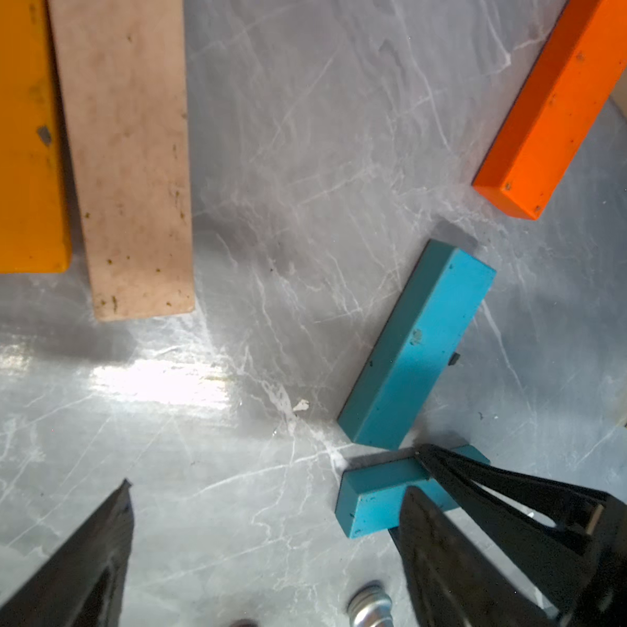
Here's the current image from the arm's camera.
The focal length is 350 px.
**How wide does the long teal-blue block at (x=449, y=281) measure?**
approx. 1.3 inches

**Straight-line distance, the orange block at (x=599, y=31) to the long teal-blue block at (x=449, y=281)?**
approx. 3.8 inches

**Give the true size of the long teal-blue block at (x=449, y=281) along its longest axis.**
approx. 3.5 inches

